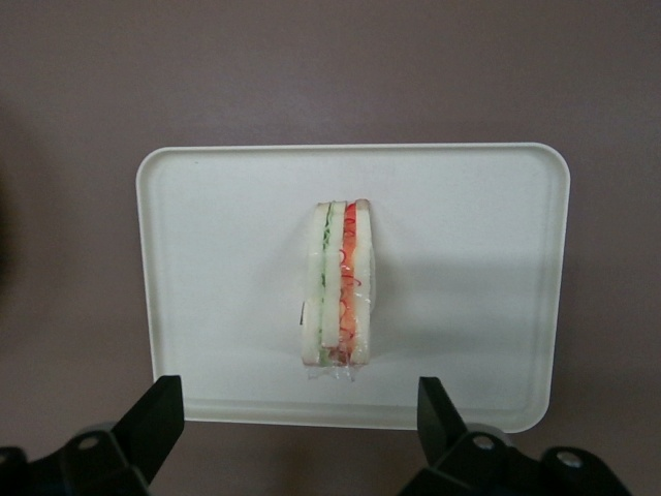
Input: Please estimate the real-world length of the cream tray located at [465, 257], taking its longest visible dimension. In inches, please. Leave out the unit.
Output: 15.0
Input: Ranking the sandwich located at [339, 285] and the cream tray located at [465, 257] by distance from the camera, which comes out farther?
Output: cream tray
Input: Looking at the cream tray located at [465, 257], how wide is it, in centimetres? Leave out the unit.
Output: 26.9
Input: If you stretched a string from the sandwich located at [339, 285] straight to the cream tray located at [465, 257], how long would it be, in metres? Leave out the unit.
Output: 0.129
